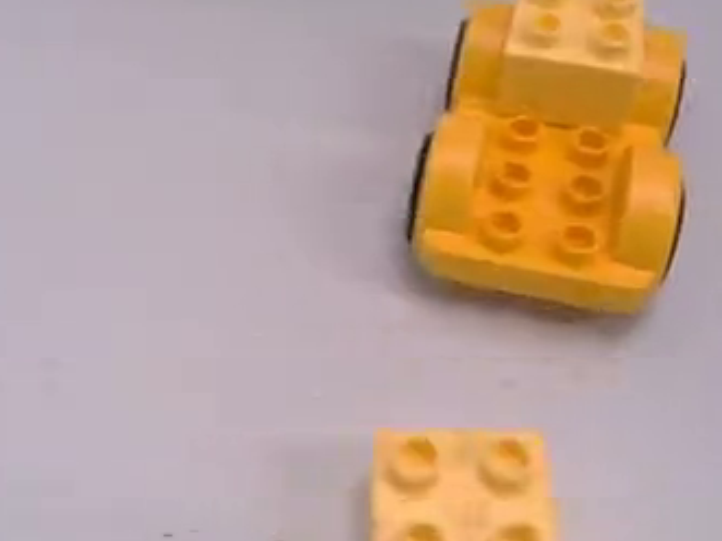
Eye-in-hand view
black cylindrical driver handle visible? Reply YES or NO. NO
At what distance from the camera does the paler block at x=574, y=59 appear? Approximately 20.1cm.
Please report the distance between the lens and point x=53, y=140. About 24.0cm.
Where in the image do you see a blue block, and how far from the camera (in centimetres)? There isn't a blue block in this view.
